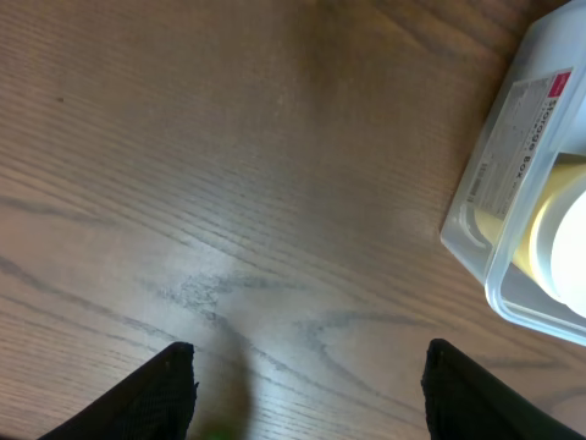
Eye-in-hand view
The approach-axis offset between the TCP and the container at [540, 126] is 12.6 centimeters.
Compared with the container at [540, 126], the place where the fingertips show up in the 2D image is lower.
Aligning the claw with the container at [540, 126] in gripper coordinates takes 11.9 centimeters right and 2.8 centimeters up.
